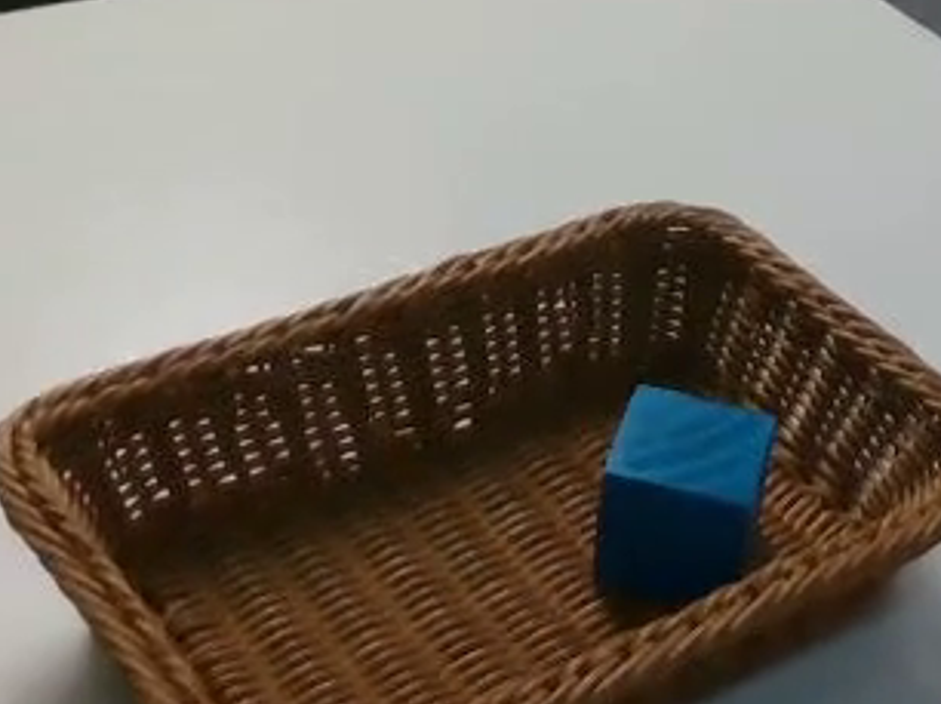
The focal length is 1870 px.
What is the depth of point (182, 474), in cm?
62.7
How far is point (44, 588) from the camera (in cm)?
61.8
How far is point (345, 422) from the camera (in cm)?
66.0
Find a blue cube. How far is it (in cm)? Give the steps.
Position in the image: (687, 456)
Opposite edges: (605, 486), (756, 512)
Apparent span = √((756 - 605)² + (512 - 486)²) = 153 px
Actual span ≈ 4.9 cm
Distance from the camera = focal length × actual span / apparent span = 1870 × 4.9 / 153 = 59.9 cm
